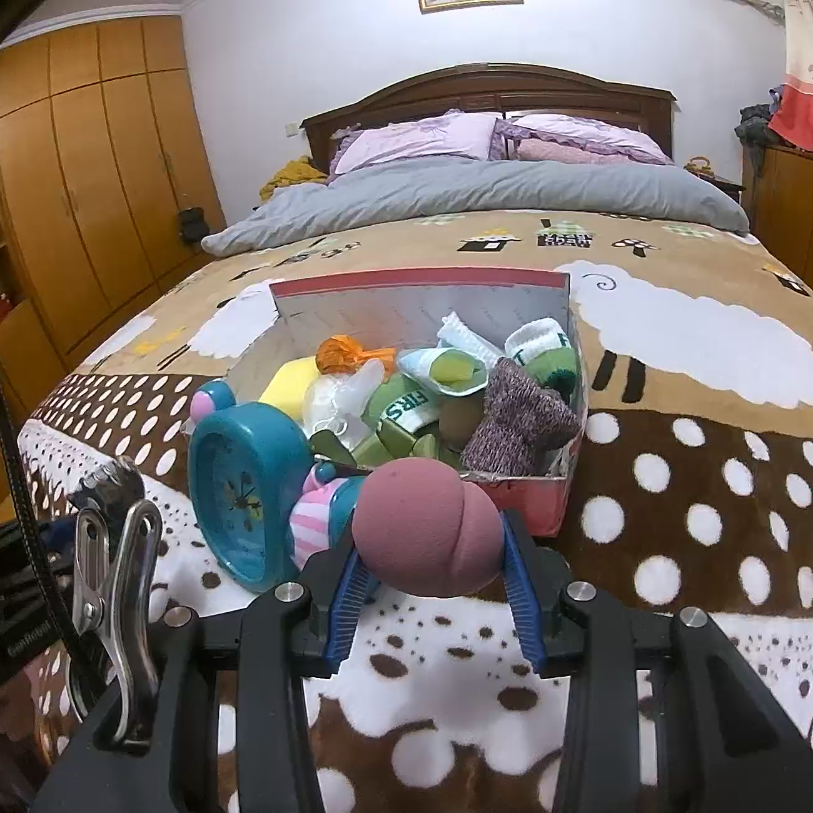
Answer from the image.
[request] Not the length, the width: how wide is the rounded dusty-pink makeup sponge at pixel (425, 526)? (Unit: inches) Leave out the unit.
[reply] 1.6
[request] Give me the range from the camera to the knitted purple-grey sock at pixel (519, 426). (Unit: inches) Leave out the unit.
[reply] 7.4
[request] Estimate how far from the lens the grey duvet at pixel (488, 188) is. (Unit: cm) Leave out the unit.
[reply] 84.1
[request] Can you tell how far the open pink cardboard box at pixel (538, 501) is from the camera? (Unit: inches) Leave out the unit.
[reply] 7.2
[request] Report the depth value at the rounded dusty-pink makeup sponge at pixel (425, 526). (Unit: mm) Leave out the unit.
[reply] 90
